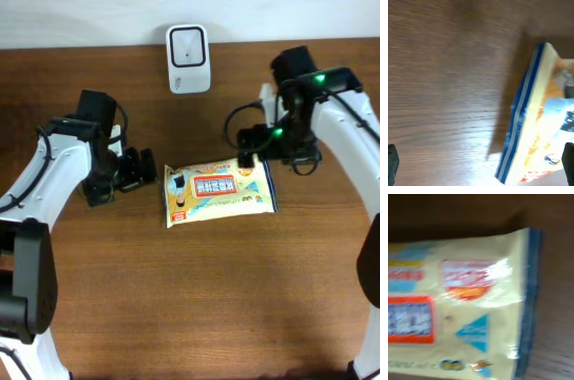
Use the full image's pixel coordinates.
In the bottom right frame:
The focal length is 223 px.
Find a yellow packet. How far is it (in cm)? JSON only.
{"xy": [421, 316], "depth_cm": 17.4}
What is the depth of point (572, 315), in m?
0.178
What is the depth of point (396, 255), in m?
0.166
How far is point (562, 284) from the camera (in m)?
0.172
